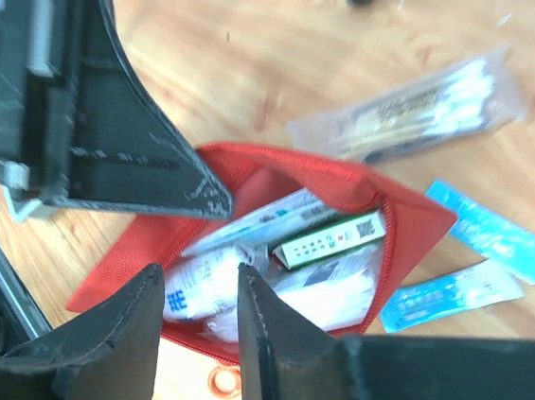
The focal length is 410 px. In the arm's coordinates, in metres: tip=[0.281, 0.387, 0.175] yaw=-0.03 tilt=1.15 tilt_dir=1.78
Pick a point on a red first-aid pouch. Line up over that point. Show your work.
Red first-aid pouch: at (253, 182)
Spot straight below the gripper: (311, 290)
Gap right in the picture: about -0.001 m
Gap up in the picture: about 0.051 m
Picture right, in the arm's axes = (cos(yaw), sin(yaw)) = (cos(-0.03), sin(-0.03)) = (1.000, -0.030)
Picture up, in the arm's axes = (-sin(yaw), cos(yaw)) = (0.030, 1.000)
Move = gap right * picture right + gap up * picture up = -0.001 * (1.000, -0.030) + 0.051 * (0.030, 1.000) = (0.001, 0.051) m
Goal = tip + move = (0.281, 0.387) + (0.001, 0.051) = (0.282, 0.438) m
Distance to move = sqrt(0.001^2 + 0.051^2) = 0.051 m
Lined up to begin with (within 0.02 m)? 0.051 >= 0.02, so no
